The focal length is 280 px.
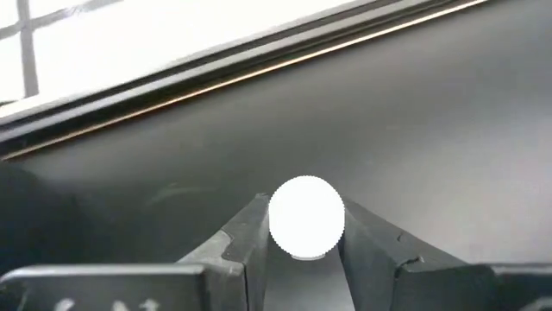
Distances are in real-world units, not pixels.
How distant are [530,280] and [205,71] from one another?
212 mm

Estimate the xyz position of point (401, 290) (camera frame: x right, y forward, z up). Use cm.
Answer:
(2.7, 6.1, -2.9)

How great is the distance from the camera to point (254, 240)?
0.231ft

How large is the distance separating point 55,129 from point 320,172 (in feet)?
0.655

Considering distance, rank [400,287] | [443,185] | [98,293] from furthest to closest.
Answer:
1. [443,185]
2. [400,287]
3. [98,293]

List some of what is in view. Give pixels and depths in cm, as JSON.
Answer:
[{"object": "small white-capped bottle", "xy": [307, 218], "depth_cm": 9.9}]

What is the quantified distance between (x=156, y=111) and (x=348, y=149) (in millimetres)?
144

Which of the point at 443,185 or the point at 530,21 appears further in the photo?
the point at 530,21

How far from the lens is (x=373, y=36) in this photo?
212 mm

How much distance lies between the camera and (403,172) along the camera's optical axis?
187 mm

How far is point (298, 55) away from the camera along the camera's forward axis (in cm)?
21.4

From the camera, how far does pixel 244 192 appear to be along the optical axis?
19.0cm

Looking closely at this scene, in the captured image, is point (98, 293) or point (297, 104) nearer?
point (98, 293)

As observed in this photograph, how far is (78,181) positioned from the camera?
0.199 m

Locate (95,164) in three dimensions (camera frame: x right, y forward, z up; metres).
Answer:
(-0.133, 0.201, -0.005)

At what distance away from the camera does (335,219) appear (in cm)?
9.8

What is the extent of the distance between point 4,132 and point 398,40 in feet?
0.971

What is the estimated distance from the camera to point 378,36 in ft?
0.697
